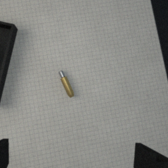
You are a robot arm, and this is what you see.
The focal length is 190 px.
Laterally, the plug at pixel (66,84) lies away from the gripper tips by 1.4 centimeters to the left.
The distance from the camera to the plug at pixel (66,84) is 37.0 centimeters.
